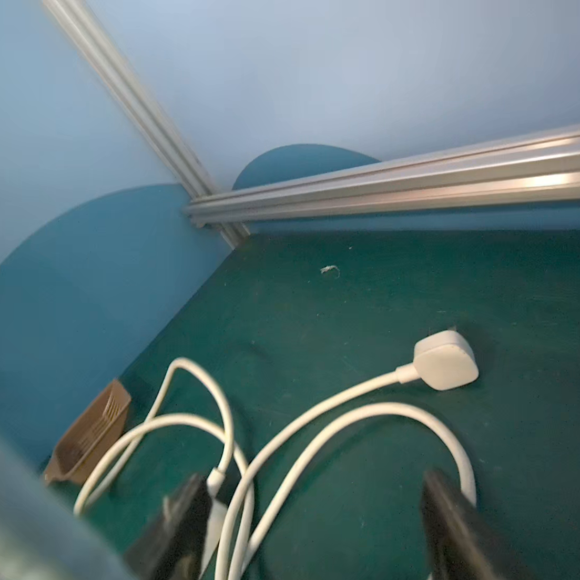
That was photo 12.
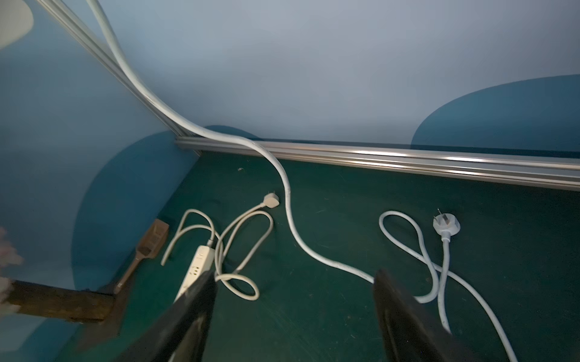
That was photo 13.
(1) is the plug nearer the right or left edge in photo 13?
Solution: right
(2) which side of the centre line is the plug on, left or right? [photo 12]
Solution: right
